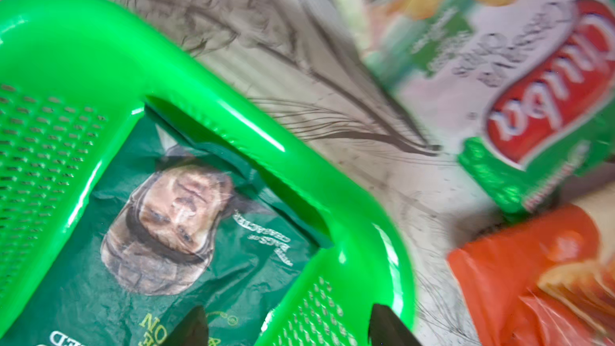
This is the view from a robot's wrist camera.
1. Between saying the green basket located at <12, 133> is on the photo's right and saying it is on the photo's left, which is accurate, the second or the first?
The second
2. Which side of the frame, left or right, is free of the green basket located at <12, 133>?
Right
